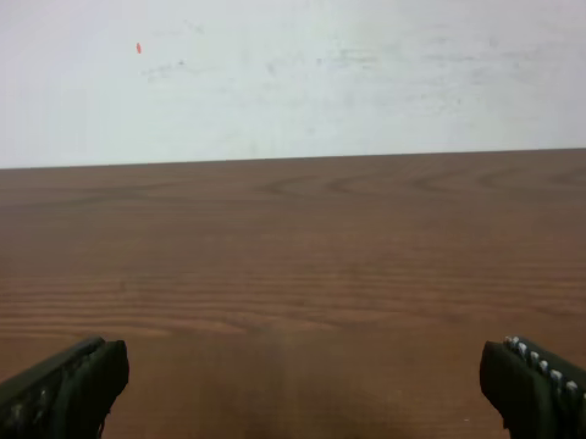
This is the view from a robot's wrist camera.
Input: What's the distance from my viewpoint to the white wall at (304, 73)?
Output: That's 55.3 centimetres.
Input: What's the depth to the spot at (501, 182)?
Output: Its depth is about 52.0 centimetres.
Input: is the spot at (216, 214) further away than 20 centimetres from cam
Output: yep
